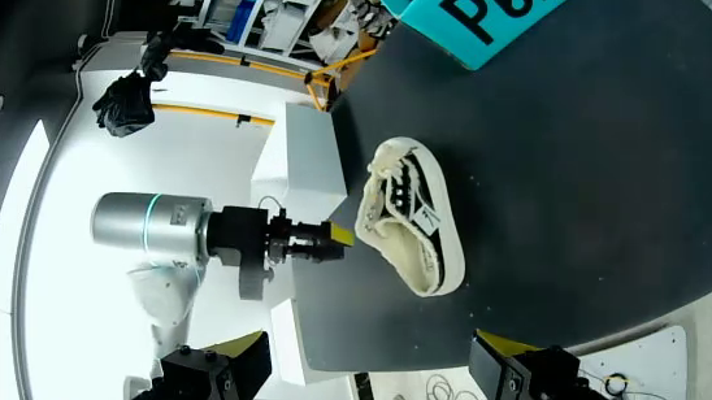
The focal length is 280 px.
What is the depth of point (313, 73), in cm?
194.4
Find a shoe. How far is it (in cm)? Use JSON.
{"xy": [413, 225], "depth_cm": 33.6}
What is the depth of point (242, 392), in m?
0.08
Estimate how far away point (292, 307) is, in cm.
130.6
